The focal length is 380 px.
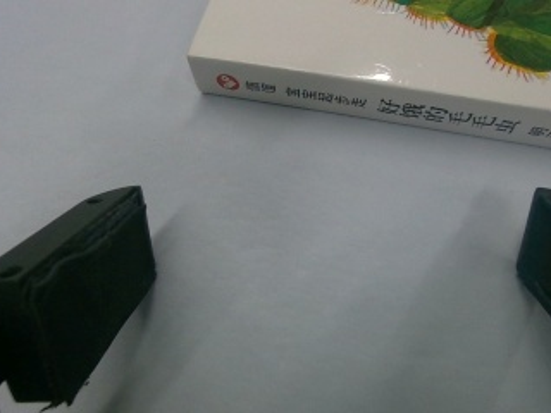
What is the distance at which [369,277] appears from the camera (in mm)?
94

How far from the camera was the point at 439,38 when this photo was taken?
4.06 inches

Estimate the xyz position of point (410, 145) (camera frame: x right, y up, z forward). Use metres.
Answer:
(0.040, 0.018, 0.108)

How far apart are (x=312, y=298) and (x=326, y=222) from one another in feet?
0.067

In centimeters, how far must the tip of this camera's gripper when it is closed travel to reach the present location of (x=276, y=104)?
4.4

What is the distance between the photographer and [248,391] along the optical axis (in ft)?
0.284

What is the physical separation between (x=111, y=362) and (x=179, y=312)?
1.9 cm

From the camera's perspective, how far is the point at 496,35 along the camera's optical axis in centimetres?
10.2

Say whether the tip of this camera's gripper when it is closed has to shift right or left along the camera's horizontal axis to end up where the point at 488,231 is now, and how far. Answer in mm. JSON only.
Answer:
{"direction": "right", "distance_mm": 37}

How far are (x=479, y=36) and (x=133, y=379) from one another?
0.129 metres

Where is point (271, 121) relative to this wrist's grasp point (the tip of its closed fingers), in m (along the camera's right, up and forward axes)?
(-0.022, 0.034, 0.003)

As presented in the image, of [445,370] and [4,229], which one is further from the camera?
[4,229]

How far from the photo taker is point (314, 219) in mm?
101

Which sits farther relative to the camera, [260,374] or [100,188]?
[100,188]

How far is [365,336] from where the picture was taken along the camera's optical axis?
8.9 cm

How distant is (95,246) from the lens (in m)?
0.070

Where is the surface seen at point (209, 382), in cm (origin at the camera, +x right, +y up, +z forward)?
(-1.5, -4.1, 8.8)

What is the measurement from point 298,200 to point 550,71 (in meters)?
0.079

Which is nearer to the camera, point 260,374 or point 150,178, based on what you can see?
point 260,374

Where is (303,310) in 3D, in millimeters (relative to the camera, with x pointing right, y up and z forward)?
(7, -26, 92)

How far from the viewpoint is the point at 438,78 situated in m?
0.098

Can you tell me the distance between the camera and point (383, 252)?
9.6 centimetres

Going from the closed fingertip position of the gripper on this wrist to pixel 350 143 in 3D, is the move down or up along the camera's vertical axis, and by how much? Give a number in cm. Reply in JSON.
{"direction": "up", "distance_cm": 2.6}

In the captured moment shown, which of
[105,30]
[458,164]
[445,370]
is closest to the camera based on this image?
[445,370]

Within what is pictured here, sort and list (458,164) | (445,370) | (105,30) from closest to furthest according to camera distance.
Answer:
(445,370)
(458,164)
(105,30)

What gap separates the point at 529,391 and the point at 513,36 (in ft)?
0.313
